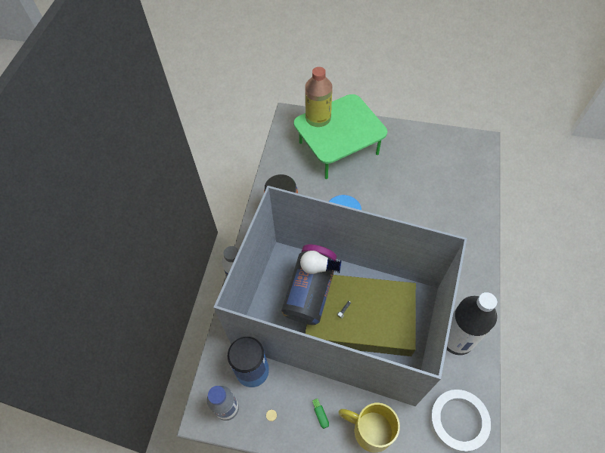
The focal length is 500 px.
Question: Report the depth value at the bottle near (471,322). Give it in centimetres.
Answer: 86.9

Question: Out of the spot at (457,331) and the spot at (567,436), which is closer in?
Answer: spot at (457,331)

Question: I'm wondering how far the jar near (308,290) is from the bottle near (471,322). Give it in centimetres.
Answer: 29.8

Question: what is distance of the jar near (308,290) to the camera
Give it in centimetres.
Answer: 93.6

Question: Judge whether the spot at (178,100) lies more than 170 centimetres away from the camera.
Answer: Yep

Question: How far away does the spot at (407,291) sit from the point where this was shot? Give it in centimetres.
Answer: 101.8

